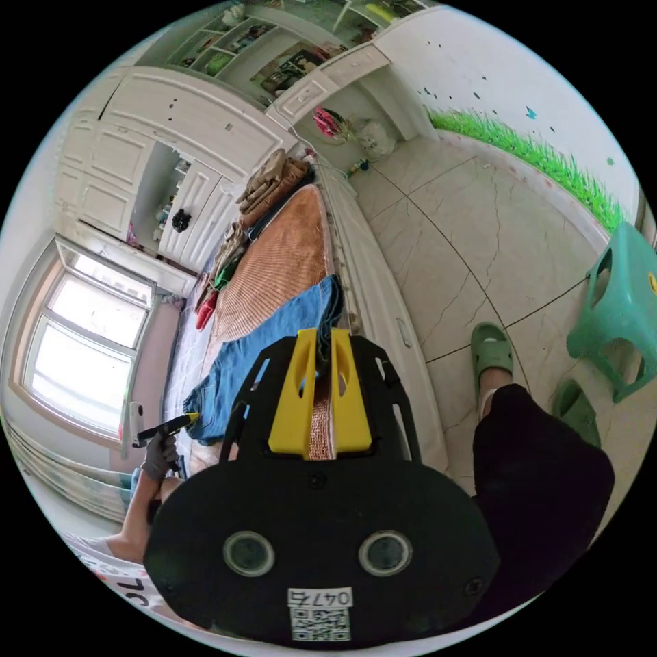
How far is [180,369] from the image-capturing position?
46.48 inches

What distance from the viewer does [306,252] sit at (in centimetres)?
37.3

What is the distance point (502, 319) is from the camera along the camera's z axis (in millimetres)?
492

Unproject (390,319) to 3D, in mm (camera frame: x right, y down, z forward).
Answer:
(151, -32, 465)

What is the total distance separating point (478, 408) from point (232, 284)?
103.7cm

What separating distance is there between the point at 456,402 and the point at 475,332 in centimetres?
23.5

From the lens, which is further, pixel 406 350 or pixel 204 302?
pixel 204 302

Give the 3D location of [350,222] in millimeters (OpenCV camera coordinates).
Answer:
(68, -373, 589)

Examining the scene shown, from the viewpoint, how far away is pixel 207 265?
63.28 inches

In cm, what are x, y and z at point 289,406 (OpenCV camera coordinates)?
(-1.6, 3.0, 7.1)

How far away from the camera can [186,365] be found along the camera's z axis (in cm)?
103.7

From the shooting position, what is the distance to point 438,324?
650 millimetres

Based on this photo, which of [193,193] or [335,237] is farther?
[193,193]

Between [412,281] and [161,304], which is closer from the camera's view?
[412,281]

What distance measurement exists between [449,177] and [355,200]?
2.398 ft

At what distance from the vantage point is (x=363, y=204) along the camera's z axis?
121.2cm

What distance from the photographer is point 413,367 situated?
475 mm

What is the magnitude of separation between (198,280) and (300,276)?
1.974m

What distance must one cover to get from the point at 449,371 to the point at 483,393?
0.152 m

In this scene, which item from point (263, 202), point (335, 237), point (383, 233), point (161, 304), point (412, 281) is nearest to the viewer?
point (335, 237)

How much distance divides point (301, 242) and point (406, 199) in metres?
0.967

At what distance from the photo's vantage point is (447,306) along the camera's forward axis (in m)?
0.643

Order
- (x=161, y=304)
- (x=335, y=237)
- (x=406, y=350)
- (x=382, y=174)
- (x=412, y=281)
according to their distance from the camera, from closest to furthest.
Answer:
(x=335, y=237), (x=406, y=350), (x=412, y=281), (x=382, y=174), (x=161, y=304)
